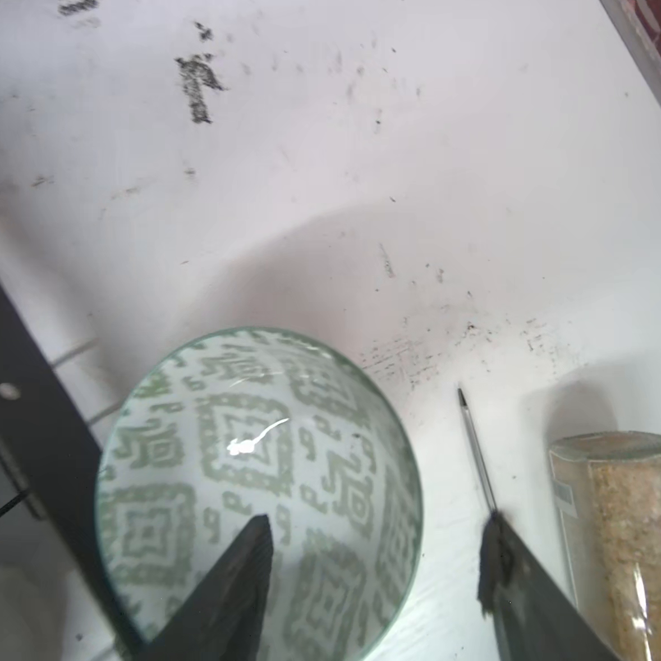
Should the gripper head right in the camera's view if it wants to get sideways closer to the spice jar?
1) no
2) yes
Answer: 2)
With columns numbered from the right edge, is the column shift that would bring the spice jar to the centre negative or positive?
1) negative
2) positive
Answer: 2)
